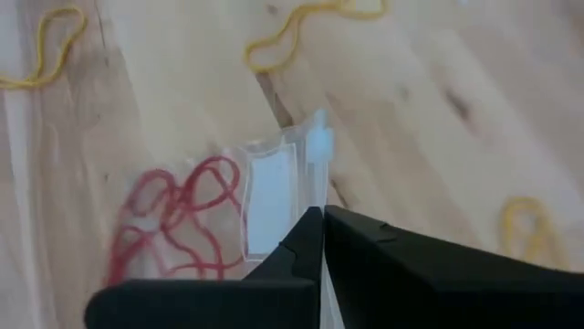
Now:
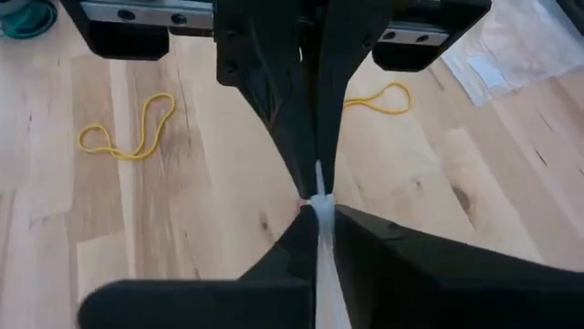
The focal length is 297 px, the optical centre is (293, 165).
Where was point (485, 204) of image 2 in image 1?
[484, 109]
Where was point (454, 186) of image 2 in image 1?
[446, 93]
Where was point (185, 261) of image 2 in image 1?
[105, 209]
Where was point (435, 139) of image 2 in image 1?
[418, 42]
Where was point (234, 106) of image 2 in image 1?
[165, 18]
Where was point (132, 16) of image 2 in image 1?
moved
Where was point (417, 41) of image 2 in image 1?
moved
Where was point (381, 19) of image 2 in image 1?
moved
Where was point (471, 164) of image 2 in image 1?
[462, 67]
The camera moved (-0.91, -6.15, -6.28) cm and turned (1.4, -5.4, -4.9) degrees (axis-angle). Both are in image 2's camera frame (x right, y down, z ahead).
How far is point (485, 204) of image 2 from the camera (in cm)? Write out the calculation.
Match in image 1: (484, 109)
Lens distortion: small
With the camera's turn undone = (484, 109) rotated by (-1.4, 5.4, 4.9) degrees = (530, 132)
Shift in y = 132 − 204 = -72 px
Pixels from centre = 132 − 165 = -33 px
Depth = (focal length × move down − pixels from centre × move ahead) ÷ shift = (297 × (-6.15) − (-33) × (-6.28)) ÷ (-72) = (-1826.55 − 207.24) ÷ (-72) = -2033.79 ÷ (-72) = 28.2 cm
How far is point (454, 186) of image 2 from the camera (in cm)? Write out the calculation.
Match in image 1: (446, 93)
Lens distortion: small
With the camera's turn undone = (446, 93) rotated by (-1.4, 5.4, 4.9) degrees = (488, 112)
Shift in y = 112 − 186 = -74 px
Pixels from centre = 112 − 165 = -53 px
Depth = (focal length × move down − pixels from centre × move ahead) ÷ shift = (297 × (-6.15) − (-53) × (-6.28)) ÷ (-74) = (-1826.55 − 332.84) ÷ (-74) = -2159.39 ÷ (-74) = 29.2 cm
